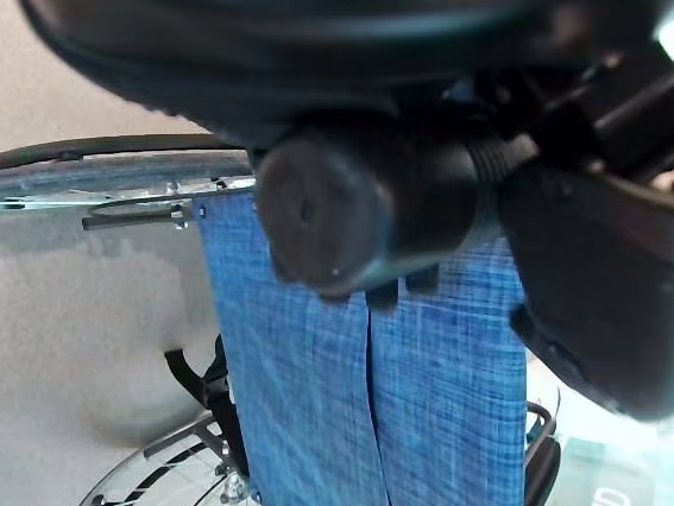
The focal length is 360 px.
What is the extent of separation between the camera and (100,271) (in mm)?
743

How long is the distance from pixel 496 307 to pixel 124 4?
0.458 ft

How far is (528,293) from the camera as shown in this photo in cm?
7.4

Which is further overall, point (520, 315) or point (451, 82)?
point (520, 315)

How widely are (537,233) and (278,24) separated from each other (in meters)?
0.054

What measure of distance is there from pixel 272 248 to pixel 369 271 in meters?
0.026

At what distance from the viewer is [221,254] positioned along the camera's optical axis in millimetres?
326

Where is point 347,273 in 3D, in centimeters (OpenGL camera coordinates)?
(0.2, -0.4, -7.0)

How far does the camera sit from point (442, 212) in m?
0.065

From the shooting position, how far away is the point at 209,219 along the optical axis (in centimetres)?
33.2

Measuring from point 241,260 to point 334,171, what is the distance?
0.813ft

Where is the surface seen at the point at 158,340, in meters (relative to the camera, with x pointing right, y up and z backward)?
(-0.390, -0.194, -0.821)

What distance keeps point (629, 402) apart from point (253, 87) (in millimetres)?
82

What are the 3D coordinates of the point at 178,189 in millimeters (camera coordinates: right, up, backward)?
(-134, 54, -324)

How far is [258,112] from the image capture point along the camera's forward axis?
0.206ft

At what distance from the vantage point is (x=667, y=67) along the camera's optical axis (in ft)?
0.156

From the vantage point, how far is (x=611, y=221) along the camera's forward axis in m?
0.051

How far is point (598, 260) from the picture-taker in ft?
0.180

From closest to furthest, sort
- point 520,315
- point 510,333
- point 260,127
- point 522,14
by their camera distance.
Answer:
point 522,14 < point 260,127 < point 520,315 < point 510,333

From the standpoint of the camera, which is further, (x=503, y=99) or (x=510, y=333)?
(x=510, y=333)

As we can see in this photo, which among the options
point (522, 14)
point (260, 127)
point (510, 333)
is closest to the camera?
point (522, 14)

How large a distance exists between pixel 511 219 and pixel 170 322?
0.876 m

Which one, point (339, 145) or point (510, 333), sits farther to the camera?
point (510, 333)
